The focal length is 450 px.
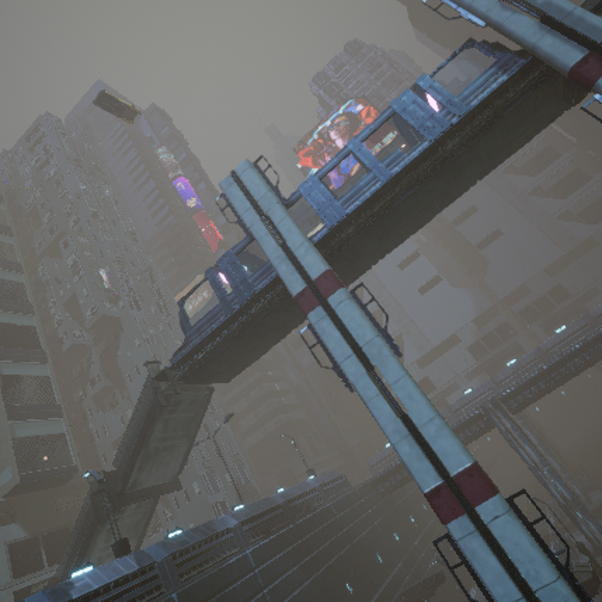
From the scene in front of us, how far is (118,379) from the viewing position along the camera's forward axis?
189ft

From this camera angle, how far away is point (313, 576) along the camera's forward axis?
29042mm

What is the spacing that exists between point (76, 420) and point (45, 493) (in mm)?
19226

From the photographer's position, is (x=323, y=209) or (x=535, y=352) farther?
(x=535, y=352)

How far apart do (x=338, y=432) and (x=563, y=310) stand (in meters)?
40.8

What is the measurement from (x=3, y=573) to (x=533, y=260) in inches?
3145

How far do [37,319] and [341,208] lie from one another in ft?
127

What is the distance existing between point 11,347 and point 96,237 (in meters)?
24.0

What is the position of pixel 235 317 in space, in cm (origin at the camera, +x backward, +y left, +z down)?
(-2342, 354, 76)

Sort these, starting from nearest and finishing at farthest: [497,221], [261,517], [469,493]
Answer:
[469,493]
[261,517]
[497,221]

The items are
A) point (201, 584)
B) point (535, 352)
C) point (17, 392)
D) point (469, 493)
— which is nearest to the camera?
point (469, 493)

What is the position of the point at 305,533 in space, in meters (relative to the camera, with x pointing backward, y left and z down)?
(-30.95, -0.01, 14.63)

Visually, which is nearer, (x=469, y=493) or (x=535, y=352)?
(x=469, y=493)

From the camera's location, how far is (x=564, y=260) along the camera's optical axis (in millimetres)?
79824

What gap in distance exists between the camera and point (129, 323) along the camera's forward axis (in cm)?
5515

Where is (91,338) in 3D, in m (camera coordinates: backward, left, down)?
(-57.54, 27.82, 4.84)

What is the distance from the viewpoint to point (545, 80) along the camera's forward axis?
63.4ft

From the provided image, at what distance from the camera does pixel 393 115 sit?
23.2 metres

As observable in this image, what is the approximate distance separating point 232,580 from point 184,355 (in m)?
10.9

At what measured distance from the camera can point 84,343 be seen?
2225 inches

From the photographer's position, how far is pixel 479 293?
81.5m

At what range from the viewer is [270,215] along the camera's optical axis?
72.4 ft

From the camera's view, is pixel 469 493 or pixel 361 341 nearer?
pixel 469 493
